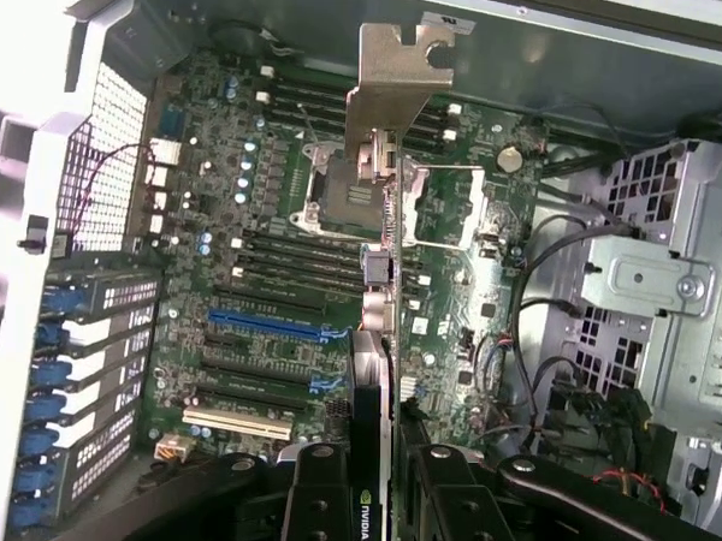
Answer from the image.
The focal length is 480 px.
Which of pixel column 662, row 367 and pixel column 607, row 57 is at the greater distance from the camera? pixel column 662, row 367
Estimate depth: pixel column 170, row 261. Measure in cm. ~37.6 cm
Find the distance between pixel column 217, row 136 and the camera. Measure in cm. ~37.4 cm
Distance from camera: which is greater, pixel column 225, row 404 or pixel column 684, row 272? pixel column 225, row 404
What's the depth of pixel column 705, row 492 in this frame, in cm? ~30.2 cm
Measure the straight-line distance from pixel column 607, row 57 to pixel column 225, row 404. Measure in cm. ~35.5 cm
How far is pixel column 217, row 136 to pixel column 705, row 492, in cm? ~42.2 cm
